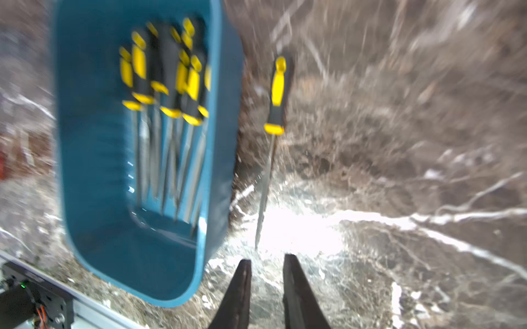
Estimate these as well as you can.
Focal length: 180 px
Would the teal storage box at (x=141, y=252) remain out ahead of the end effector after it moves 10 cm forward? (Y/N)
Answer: N.
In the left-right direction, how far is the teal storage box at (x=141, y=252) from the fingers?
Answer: 12.9 cm to the left.
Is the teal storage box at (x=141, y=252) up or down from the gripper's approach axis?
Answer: Down.
